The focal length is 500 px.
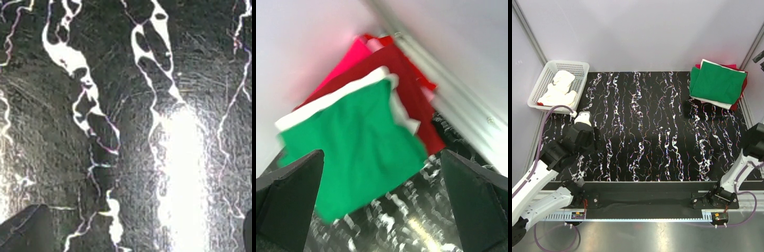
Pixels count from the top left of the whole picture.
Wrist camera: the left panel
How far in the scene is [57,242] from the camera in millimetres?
317

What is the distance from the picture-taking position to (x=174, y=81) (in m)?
0.321

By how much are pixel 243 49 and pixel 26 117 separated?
145 millimetres

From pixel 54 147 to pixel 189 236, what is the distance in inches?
4.11

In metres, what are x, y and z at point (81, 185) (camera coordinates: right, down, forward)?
(-0.028, 0.038, 0.318)

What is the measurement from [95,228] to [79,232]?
0.43 inches

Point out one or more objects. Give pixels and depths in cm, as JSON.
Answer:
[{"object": "black marbled tabletop", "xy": [165, 39], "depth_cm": 32.0}]

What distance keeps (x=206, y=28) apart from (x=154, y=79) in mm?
46

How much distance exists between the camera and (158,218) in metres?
0.322

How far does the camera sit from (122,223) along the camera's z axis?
1.051ft

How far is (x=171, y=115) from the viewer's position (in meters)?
0.321

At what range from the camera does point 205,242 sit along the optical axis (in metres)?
0.325

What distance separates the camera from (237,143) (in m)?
0.325

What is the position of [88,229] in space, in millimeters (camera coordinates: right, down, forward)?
(-24, 66, 319)

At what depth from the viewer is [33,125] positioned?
12.40 inches
